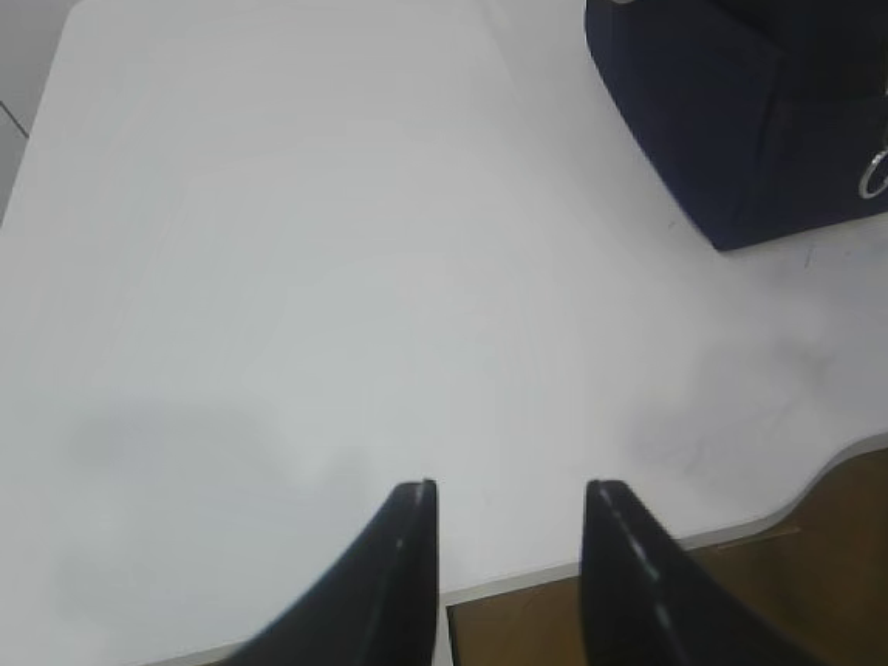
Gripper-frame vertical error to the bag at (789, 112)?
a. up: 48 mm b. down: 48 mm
a
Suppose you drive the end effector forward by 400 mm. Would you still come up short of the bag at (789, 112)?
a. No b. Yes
a
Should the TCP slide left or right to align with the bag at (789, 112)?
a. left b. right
b
